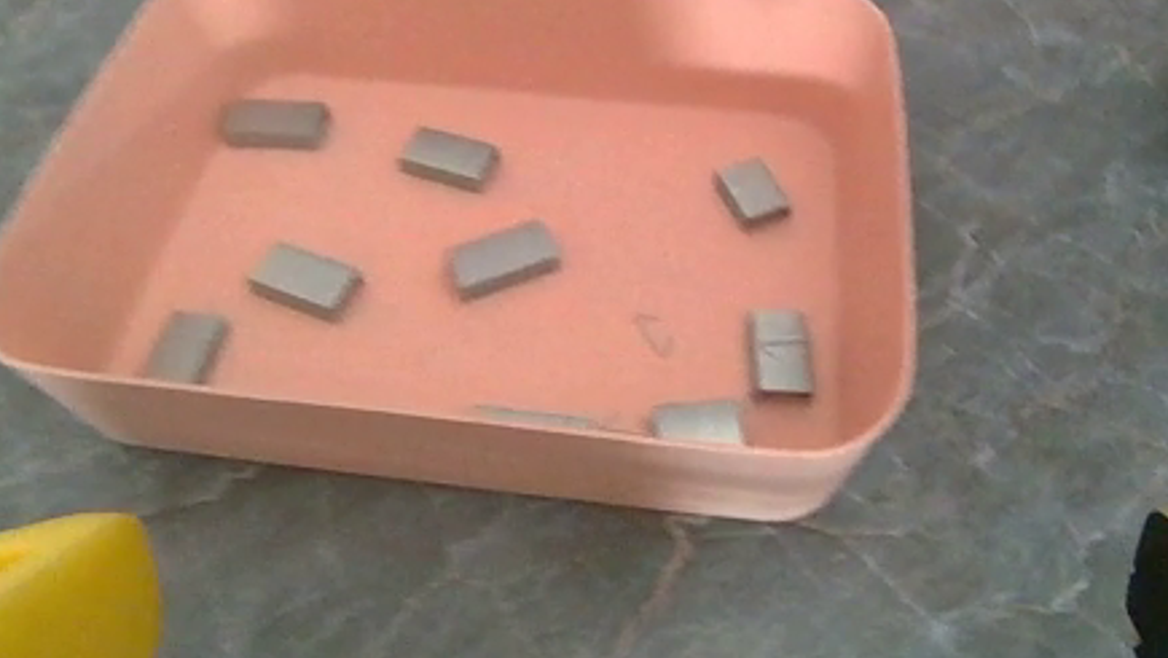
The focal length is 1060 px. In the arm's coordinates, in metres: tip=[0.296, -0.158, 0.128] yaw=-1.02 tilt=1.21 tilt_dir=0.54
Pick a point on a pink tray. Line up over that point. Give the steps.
Pink tray: pixel (578, 68)
Spot straight below the gripper: below the image
Gap right in the image ≈ -0.013 m
Gap up in the image ≈ 0.180 m
Image right, in the arm's axes = (cos(yaw), sin(yaw)) = (cos(-1.02), sin(-1.02)) = (0.523, -0.852)
Image up, in the arm's axes = (-sin(yaw), cos(yaw)) = (0.852, 0.523)
Move = gap right · image right + gap up · image up = -0.013 · (0.523, -0.852) + 0.180 · (0.852, 0.523) = (0.147, 0.105) m
Goal = tip + move = (0.296, -0.158) + (0.147, 0.105) = (0.443, -0.053) m
Distance to move = √(0.147² + 0.105²) = 0.181 m
Lined up to begin with (within 0.02 m)? 0.181 ≥ 0.02, so no
